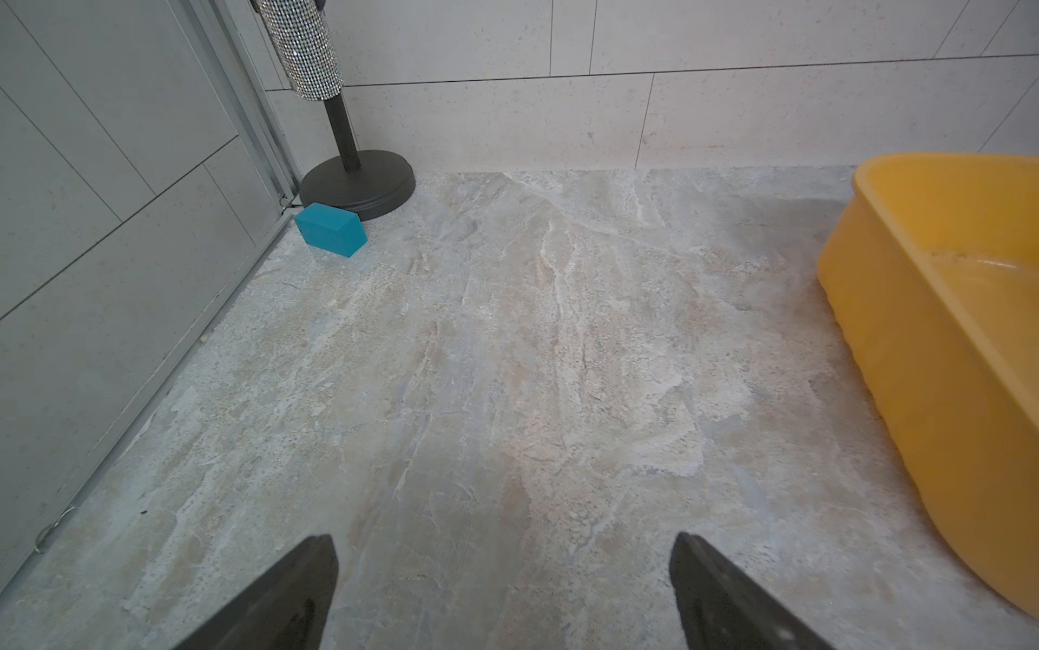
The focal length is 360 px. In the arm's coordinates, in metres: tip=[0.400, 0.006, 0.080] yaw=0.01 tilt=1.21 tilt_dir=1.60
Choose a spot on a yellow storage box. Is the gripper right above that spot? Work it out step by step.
Yellow storage box: pixel (907, 278)
Going straight down, the gripper lands at: (518, 599)
Offset right in the picture ≈ 0.196 m
Offset up in the picture ≈ 0.113 m
Picture right, in the arm's axes = (cos(yaw), sin(yaw)) = (cos(0.01), sin(0.01)) = (1.000, 0.010)
Picture up, in the arm's axes = (-sin(yaw), cos(yaw)) = (-0.010, 1.000)
Move = offset right * picture right + offset up * picture up = 0.196 * (1.000, 0.010) + 0.113 * (-0.010, 1.000) = (0.195, 0.115) m
New position = tip + move = (0.400, 0.006) + (0.195, 0.115) = (0.595, 0.121) m
Distance to move = sqrt(0.195^2 + 0.115^2) = 0.226 m
Lined up (within 0.02 m)? 0.226 >= 0.02, so no
